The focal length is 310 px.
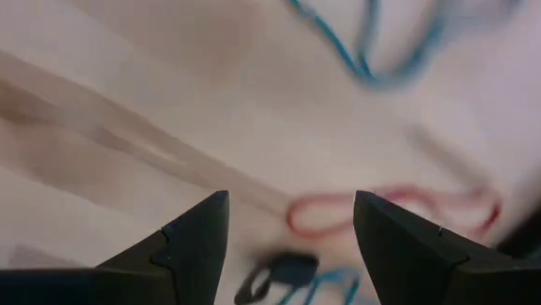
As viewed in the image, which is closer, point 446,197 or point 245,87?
point 245,87

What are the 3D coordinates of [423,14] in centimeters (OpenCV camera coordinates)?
(7.3, -6.6, 14.7)

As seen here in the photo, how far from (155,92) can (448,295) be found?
13.6cm

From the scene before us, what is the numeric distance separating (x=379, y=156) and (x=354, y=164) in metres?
0.015

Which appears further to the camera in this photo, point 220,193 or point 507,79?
point 507,79

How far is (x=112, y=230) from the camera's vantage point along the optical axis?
175 millimetres

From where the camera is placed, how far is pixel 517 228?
0.720 feet

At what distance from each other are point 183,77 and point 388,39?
0.100 metres

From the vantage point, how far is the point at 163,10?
0.132 m

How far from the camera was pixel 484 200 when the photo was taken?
20.4cm

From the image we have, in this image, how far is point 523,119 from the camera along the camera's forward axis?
181 millimetres

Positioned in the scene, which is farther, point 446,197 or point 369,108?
point 446,197

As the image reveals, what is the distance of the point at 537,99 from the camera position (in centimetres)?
17.6

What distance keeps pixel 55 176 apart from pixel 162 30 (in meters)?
0.094

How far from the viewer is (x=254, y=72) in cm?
14.8

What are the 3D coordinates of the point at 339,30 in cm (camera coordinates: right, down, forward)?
(3.2, -5.7, 14.5)

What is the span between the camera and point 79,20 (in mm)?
129
